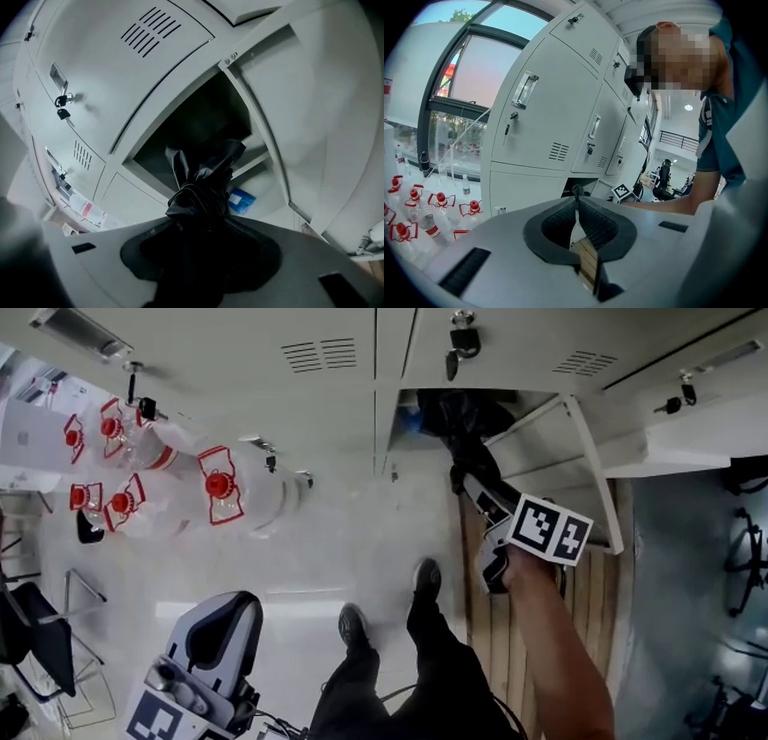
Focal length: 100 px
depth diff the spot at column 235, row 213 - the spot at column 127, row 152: 0.196 m
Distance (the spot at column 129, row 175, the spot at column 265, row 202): 0.487 m
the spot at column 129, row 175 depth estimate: 0.231 m
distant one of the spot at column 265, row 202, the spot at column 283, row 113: the spot at column 265, row 202
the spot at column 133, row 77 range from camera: 0.136 m
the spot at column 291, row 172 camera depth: 0.157 m
